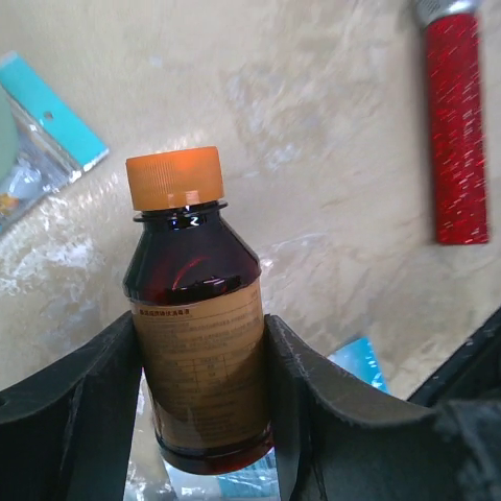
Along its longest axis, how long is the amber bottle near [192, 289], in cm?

Roughly 9.6 cm.

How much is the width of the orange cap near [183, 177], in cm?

1.5 cm wide.

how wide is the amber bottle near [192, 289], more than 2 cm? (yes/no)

Yes.

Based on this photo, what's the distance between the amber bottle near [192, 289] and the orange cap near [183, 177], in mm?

About 31 mm, straight-line.

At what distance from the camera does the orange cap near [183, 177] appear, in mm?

Its depth is about 112 mm.

